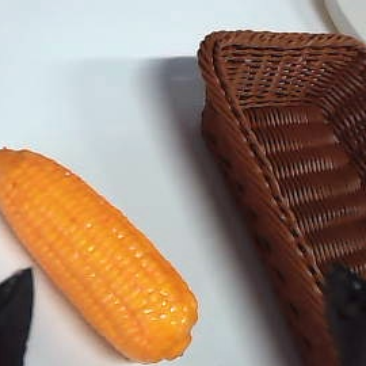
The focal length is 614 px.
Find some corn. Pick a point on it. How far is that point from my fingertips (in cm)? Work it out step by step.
Where the fingertips would meet: pixel (180, 288), depth ≈ 13.3 cm
Corn: pixel (93, 254), depth ≈ 29.6 cm
Forward = object depth − fingertip depth = 29.6 − 13.3 = 16.3 cm
Right of the fingertips ≈ -4.2 cm
Down from the fingertips ≈ 1.7 cm
Straight-line distance = √(forward² + right² + down²) = √(16.3² + (-4.2)² + 1.7²) = 16.9 cm
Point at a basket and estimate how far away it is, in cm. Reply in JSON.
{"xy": [280, 231], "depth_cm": 34.5}
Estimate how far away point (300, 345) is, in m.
0.373
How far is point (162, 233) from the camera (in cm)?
38.0
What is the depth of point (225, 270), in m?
0.392
